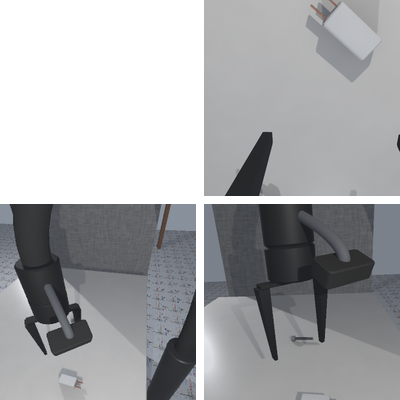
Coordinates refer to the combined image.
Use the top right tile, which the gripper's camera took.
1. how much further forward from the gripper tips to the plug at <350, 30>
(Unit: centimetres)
Roughly 5.1 centimetres.
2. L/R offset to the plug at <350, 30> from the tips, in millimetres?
Right by 13 millimetres.
